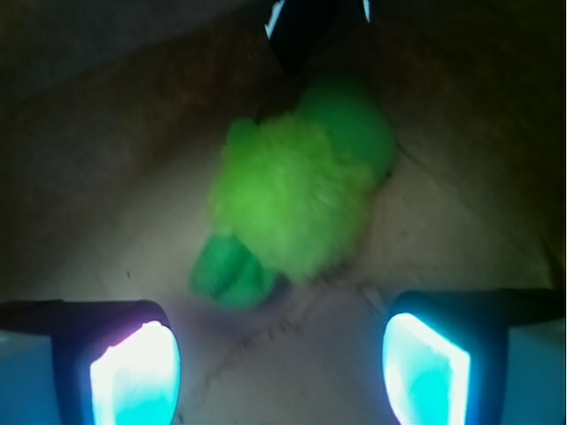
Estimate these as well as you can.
From the camera, how far is the green animal at <298, 190>?
Answer:
Roughly 66 mm
For the log: distance between the point at <421, 272> and the point at <275, 191>?
Answer:
Roughly 69 mm
